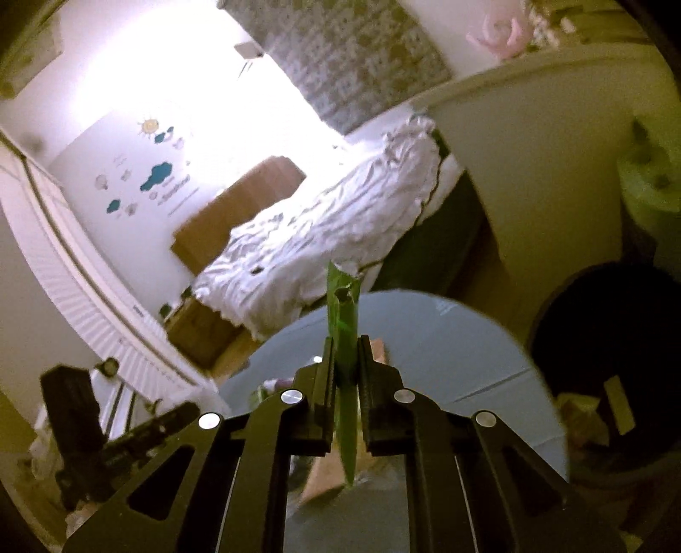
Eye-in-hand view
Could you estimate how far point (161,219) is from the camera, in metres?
2.060 metres, roughly.
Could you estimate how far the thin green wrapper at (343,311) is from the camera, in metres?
0.107 metres, roughly.
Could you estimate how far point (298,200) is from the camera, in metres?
2.303 metres, roughly.
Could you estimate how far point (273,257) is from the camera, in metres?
1.548 metres, roughly.
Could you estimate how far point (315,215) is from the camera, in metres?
1.700 metres, roughly.
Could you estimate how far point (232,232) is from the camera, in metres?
2.244 metres, roughly.
